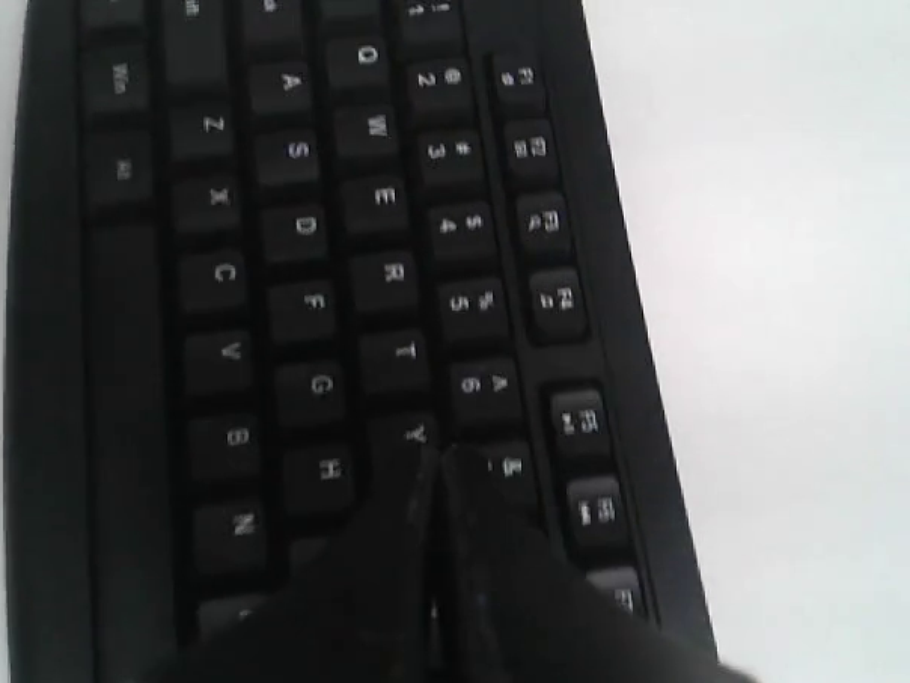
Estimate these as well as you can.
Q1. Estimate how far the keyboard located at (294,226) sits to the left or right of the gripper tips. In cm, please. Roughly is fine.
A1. Left: 3 centimeters

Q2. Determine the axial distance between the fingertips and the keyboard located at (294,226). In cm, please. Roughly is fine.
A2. 7 centimeters

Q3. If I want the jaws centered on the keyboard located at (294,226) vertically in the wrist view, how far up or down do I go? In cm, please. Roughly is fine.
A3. Up: 4 centimeters

